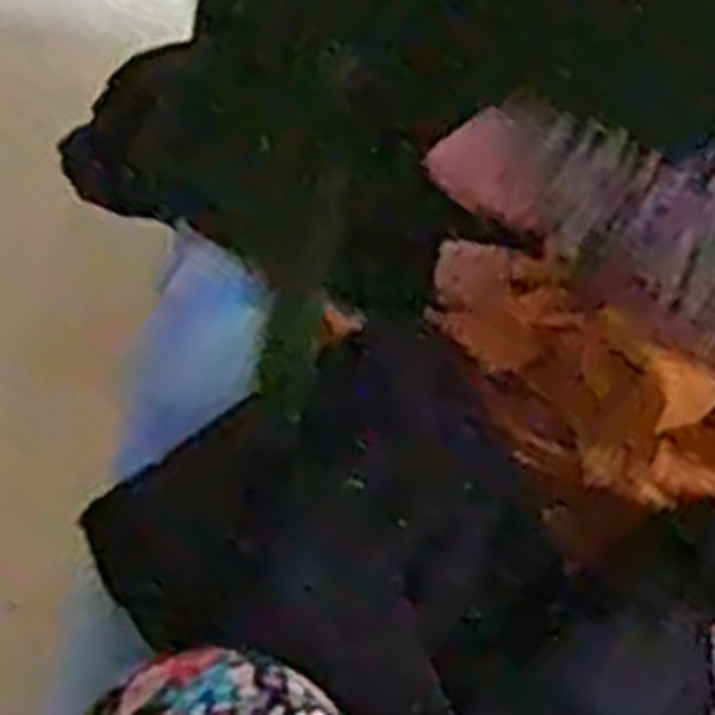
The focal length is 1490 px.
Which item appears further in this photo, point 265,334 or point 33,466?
point 33,466

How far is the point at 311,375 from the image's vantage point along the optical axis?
78.3 centimetres

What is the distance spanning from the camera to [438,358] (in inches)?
30.97

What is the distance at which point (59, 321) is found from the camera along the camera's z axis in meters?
1.635

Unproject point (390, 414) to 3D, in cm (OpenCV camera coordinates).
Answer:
(1.7, 3.0, 77.7)

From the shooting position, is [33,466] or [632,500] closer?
[632,500]

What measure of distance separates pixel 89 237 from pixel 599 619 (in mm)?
1043

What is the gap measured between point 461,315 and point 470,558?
0.130 m

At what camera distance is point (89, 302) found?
1.643 meters

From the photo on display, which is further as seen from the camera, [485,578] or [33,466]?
[33,466]

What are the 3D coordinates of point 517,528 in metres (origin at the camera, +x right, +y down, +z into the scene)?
(0.082, 0.087, 0.757)

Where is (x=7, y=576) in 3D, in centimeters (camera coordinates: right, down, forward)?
(-35.8, 22.4, 153.7)

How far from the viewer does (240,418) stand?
77.5 cm

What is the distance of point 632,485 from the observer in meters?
0.751

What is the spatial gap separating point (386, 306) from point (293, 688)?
0.261m

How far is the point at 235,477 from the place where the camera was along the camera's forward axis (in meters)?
0.762

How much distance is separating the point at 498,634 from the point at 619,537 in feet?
0.256

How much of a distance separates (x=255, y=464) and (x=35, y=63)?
103.2cm

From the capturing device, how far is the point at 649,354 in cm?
76.0

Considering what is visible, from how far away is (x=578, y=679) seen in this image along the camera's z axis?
731 millimetres

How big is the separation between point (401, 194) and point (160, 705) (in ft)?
1.086
